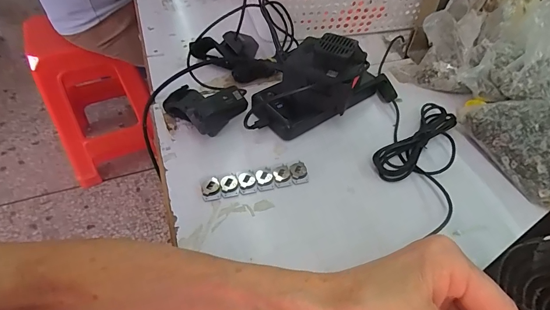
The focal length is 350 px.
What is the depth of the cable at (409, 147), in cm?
38.1
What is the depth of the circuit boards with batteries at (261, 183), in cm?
34.8
